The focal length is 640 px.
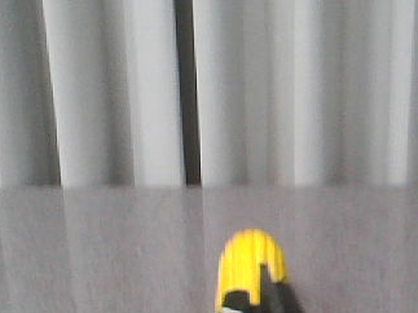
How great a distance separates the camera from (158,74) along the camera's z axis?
2.501ft

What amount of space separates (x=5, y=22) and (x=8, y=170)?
0.179 metres

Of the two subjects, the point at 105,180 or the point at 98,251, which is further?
the point at 105,180

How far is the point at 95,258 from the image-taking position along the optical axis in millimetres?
577

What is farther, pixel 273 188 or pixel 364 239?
pixel 273 188

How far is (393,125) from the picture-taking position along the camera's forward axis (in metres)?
0.734

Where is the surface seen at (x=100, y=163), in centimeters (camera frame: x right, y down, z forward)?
(-13.7, 0.9, 81.5)

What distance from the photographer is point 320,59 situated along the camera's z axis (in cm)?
71.5

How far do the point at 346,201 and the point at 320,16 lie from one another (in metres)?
0.209

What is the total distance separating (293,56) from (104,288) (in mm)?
351

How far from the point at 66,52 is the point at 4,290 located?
1.106ft

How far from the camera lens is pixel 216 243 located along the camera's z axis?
1.956 feet

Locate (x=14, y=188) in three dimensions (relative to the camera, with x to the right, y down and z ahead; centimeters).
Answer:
(-23.8, 3.9, 80.5)

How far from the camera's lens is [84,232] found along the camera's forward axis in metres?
0.641

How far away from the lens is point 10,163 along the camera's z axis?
0.810m

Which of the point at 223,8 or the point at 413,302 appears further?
the point at 223,8

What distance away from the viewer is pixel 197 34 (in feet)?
2.413
